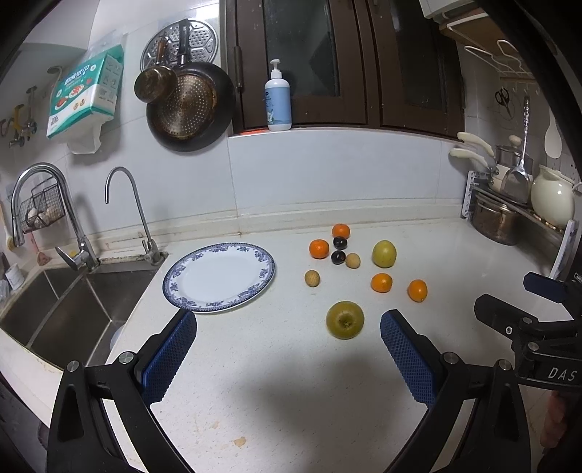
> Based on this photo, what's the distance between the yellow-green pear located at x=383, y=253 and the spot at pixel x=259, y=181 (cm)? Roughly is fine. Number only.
33
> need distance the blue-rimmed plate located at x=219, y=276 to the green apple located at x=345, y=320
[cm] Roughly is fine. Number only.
25
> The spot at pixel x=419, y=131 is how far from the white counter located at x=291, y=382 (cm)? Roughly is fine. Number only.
72
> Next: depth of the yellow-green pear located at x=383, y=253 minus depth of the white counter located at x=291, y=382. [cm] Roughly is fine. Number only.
16
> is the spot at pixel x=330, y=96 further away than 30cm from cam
Yes
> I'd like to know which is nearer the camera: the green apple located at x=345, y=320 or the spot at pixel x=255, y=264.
green apple located at x=345, y=320
